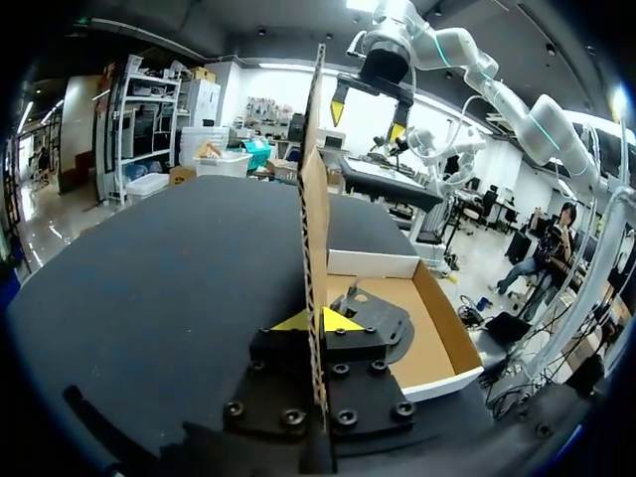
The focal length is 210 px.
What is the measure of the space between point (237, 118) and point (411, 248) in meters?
5.220

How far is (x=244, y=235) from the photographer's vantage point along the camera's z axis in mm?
344

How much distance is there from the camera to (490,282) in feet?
6.248

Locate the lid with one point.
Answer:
(315, 200)

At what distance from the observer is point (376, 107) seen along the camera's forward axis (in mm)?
4098

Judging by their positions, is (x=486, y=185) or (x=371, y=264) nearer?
(x=371, y=264)

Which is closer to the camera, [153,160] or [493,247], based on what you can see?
[153,160]

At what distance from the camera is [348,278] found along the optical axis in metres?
0.281

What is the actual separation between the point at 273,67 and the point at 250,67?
0.622 m

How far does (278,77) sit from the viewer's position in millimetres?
3911

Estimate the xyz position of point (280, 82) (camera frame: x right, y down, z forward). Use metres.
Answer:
(-0.924, -3.560, 3.979)

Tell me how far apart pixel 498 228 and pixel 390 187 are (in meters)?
5.501

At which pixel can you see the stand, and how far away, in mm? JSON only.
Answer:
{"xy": [383, 323], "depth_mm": 179}

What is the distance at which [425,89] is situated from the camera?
3.523m

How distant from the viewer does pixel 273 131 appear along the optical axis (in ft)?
14.771

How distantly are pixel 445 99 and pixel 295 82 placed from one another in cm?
356.6

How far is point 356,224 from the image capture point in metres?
0.479

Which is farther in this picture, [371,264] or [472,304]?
[472,304]

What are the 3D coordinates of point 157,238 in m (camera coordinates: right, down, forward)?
(-0.269, 0.009, 0.272)
